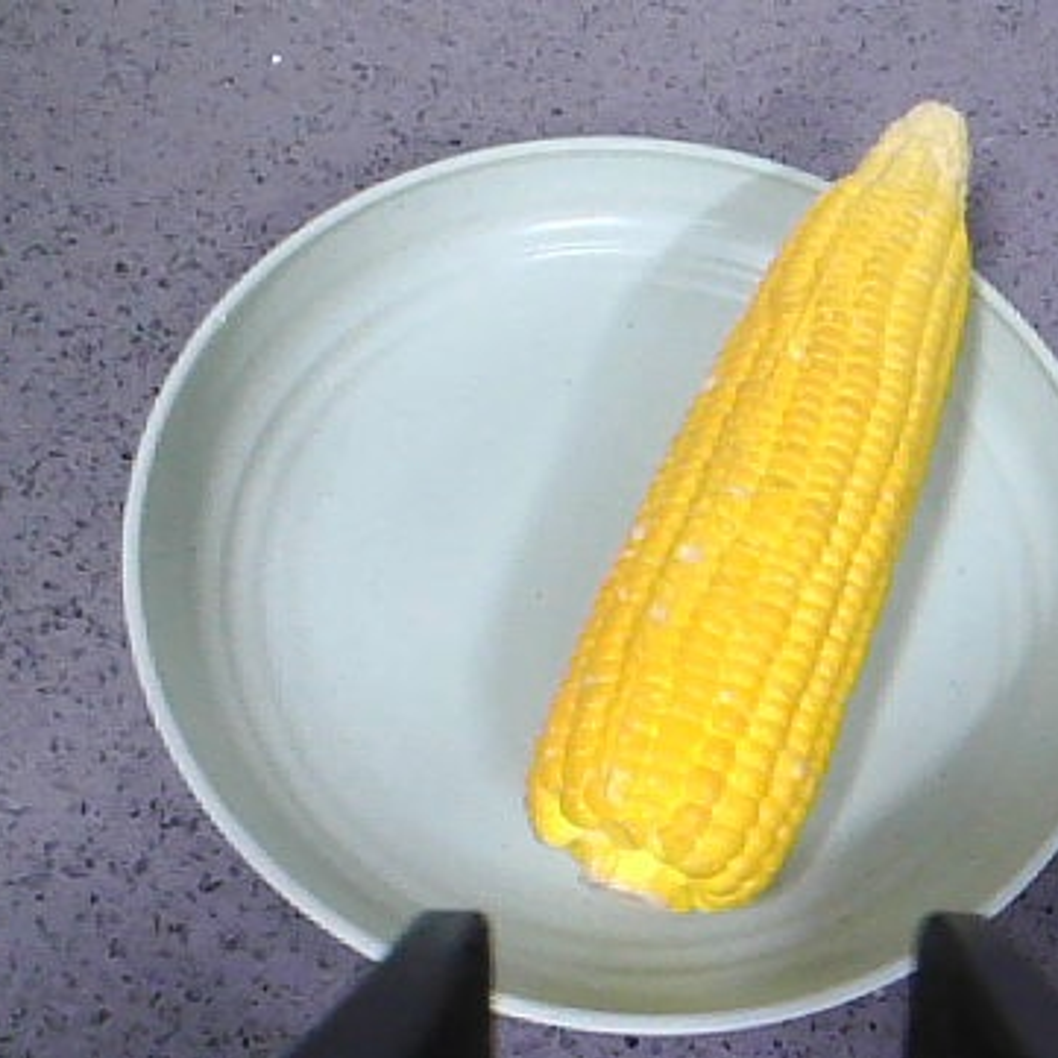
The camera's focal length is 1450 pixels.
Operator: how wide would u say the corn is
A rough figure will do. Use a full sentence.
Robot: Measured across, the corn comes to 45 mm.
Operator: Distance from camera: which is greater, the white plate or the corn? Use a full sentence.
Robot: Between the white plate and the corn, the more distant from the lens is the white plate.
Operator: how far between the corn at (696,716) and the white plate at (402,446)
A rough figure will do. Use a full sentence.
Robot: The distance separating the corn at (696,716) and the white plate at (402,446) is roughly 102 mm.
